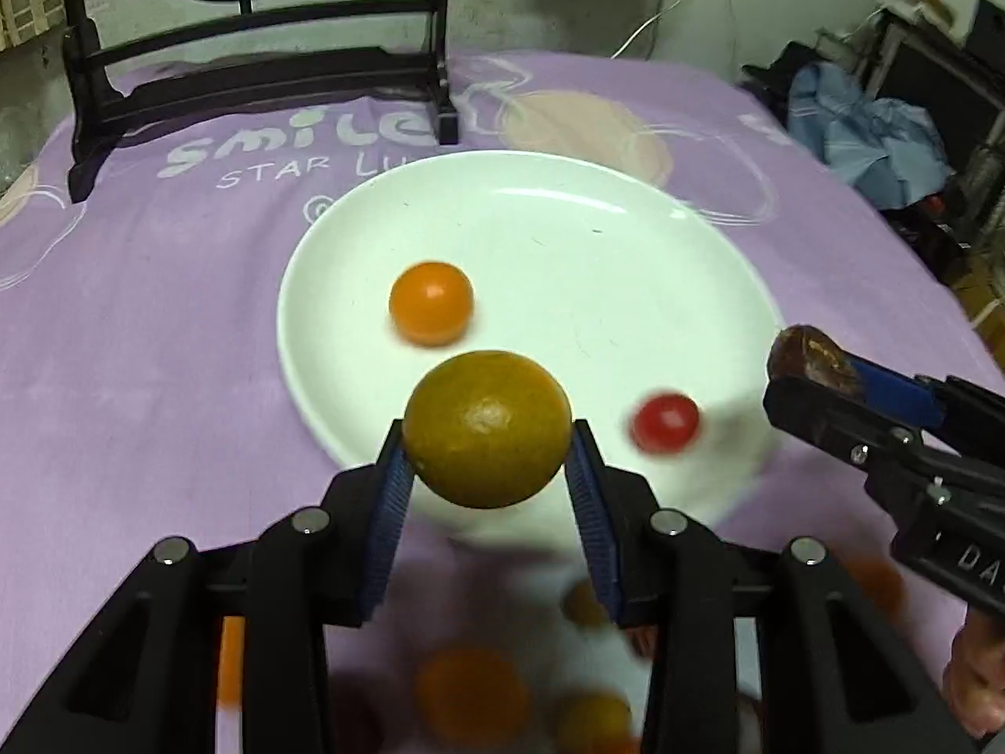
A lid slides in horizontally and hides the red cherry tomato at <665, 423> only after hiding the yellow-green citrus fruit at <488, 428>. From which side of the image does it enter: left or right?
left
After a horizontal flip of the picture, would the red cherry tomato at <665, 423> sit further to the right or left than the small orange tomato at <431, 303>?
left
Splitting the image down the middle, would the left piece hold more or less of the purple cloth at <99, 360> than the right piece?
more
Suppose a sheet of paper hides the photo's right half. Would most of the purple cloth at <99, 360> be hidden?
no
